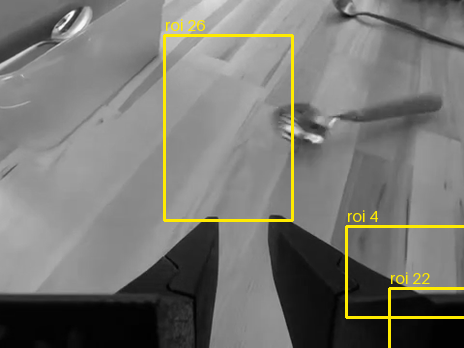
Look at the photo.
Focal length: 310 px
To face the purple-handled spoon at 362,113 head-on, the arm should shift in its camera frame up.
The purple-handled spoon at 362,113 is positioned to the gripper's right.
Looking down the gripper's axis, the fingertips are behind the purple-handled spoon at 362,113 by 17 centimeters.
